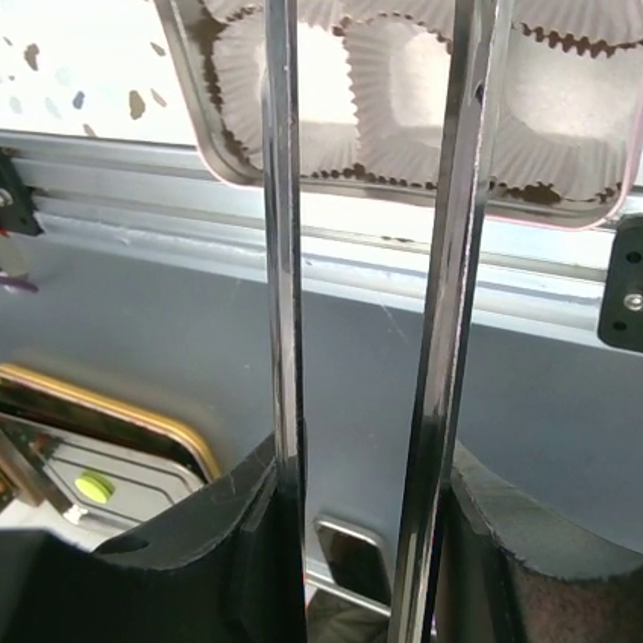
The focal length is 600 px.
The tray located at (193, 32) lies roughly 8 inches from the fingertips.
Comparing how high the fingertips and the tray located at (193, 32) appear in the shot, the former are lower.
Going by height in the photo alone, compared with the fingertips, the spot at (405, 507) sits lower.
